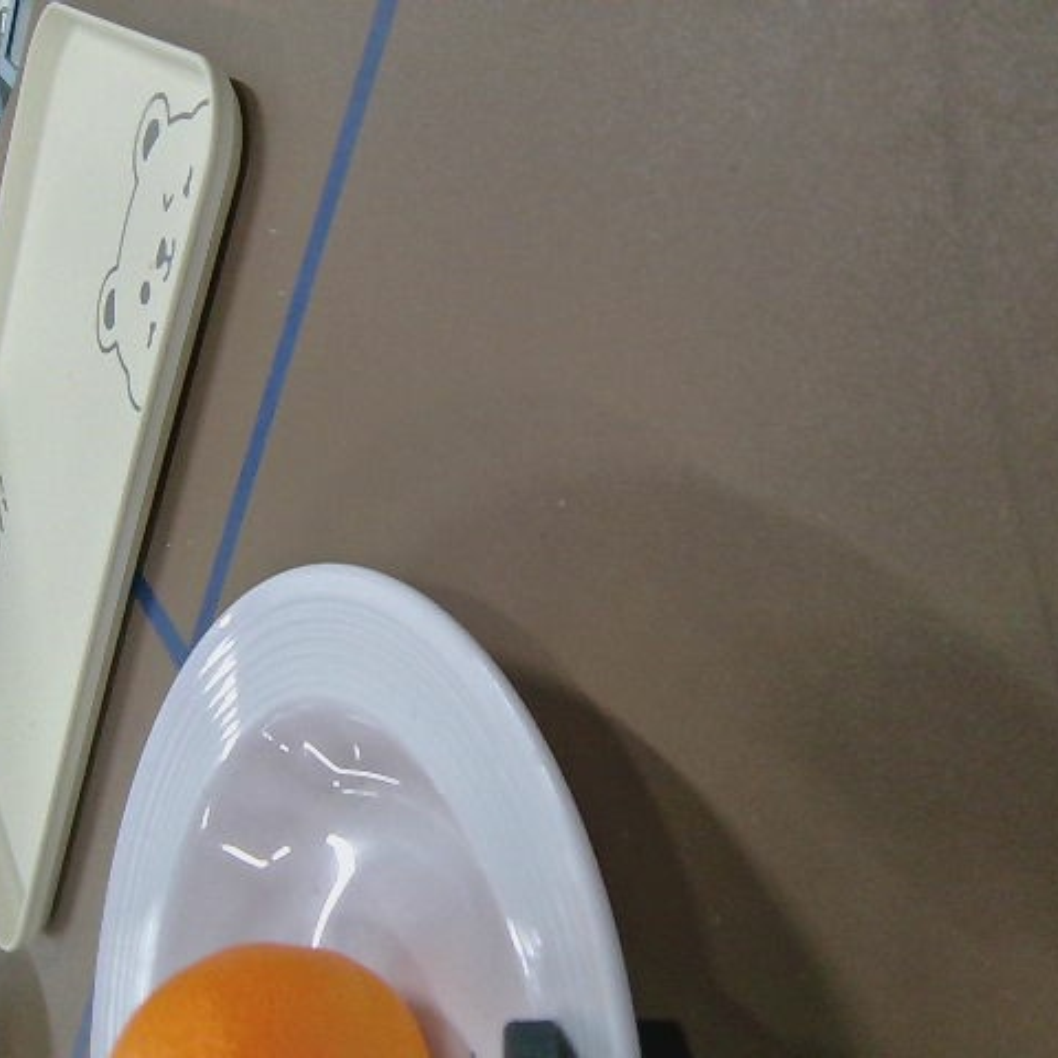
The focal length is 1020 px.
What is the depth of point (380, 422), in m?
0.260
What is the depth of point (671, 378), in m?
0.186
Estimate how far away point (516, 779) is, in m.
0.154
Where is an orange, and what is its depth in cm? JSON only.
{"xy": [256, 1001], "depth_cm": 17.9}
